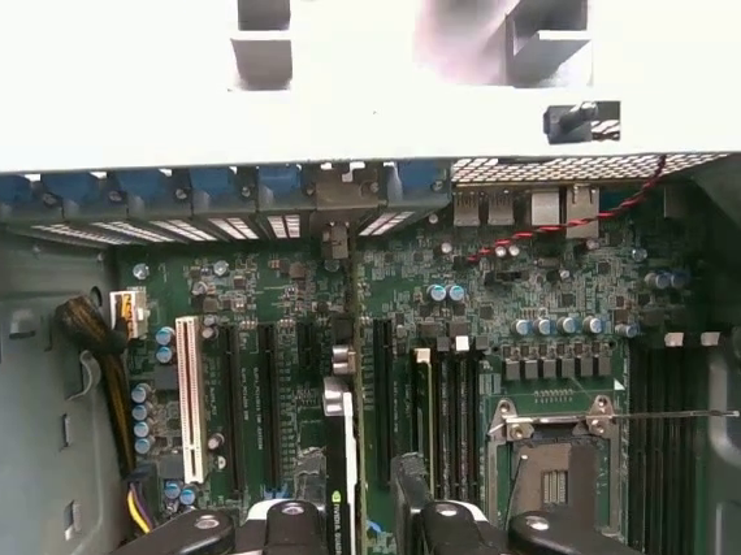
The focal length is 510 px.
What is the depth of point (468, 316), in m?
0.28
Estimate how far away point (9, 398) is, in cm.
17.6
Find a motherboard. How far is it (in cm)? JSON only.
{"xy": [454, 341], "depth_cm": 26.4}
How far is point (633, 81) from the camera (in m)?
0.29
